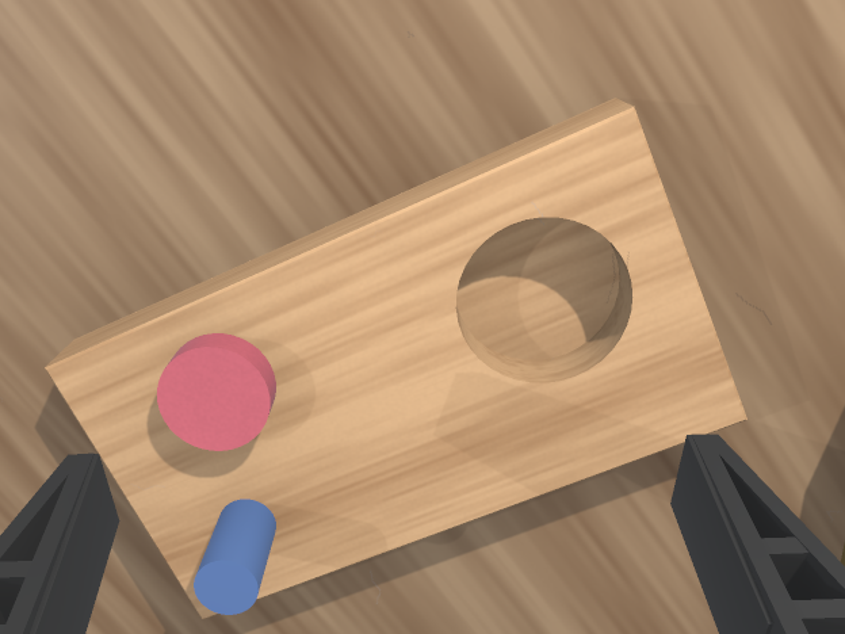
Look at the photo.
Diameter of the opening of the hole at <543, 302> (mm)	29 mm
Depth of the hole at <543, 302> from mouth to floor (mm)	10 mm
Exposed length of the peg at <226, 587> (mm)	19 mm
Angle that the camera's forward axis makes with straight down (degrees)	20 degrees
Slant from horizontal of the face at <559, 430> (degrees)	0 degrees
